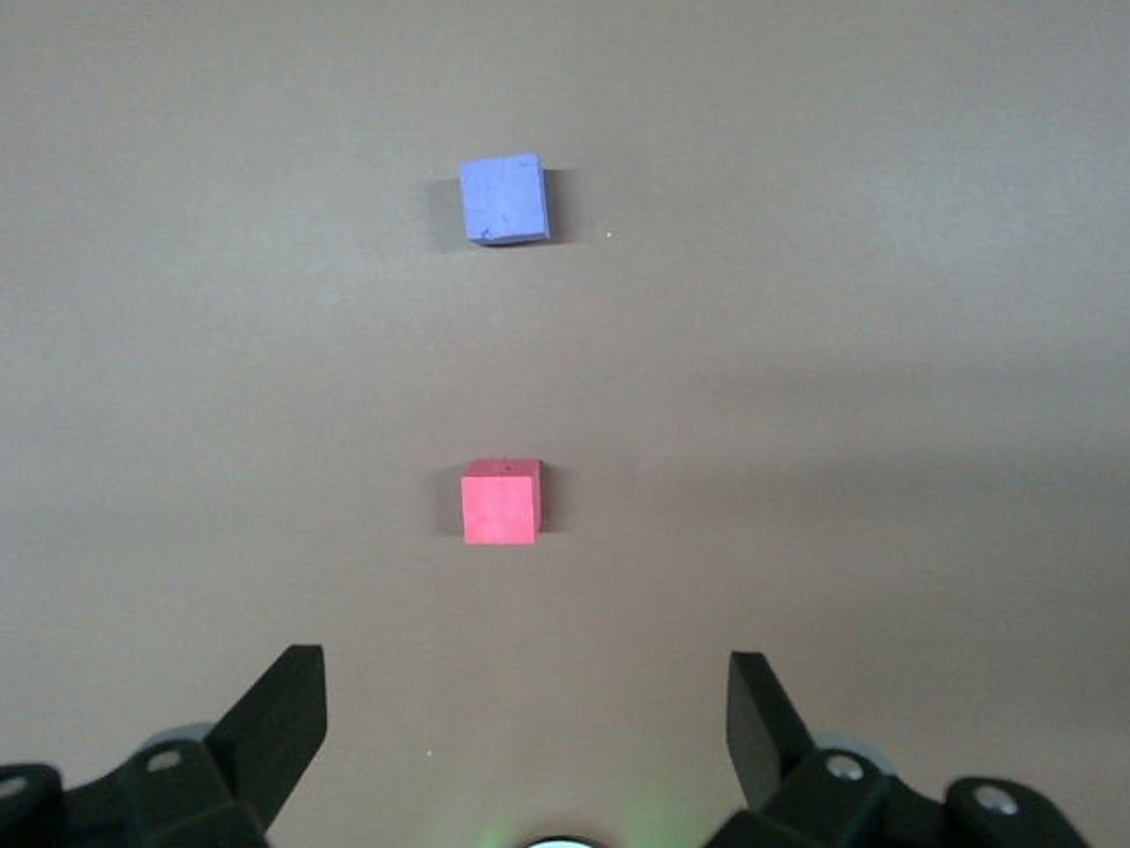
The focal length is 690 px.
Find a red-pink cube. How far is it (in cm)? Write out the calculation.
Location: (504, 504)
Edge pixels: (502, 460), (502, 545)
Apparent size = 545 − 460 = 85 px
Actual size ≈ 7.4 cm
Depth = focal length × actual size / apparent size = 690 × 7.4 / 85 = 60.1 cm
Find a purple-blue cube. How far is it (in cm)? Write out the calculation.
Location: (507, 198)
Edge pixels: (500, 158), (508, 244)
Apparent size = √((508 − 500)² + (244 − 158)²) = 86 px
Actual size ≈ 6.4 cm
Depth = focal length × actual size / apparent size = 690 × 6.4 / 86 = 51.3 cm
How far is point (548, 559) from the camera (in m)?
0.642
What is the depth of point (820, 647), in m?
0.647
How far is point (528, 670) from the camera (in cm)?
66.4
